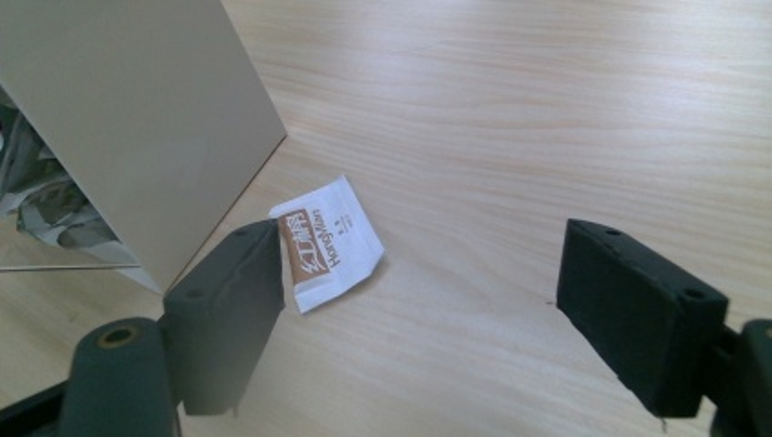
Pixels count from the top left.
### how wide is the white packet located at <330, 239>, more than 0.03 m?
yes

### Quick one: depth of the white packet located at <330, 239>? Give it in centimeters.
21.6 cm

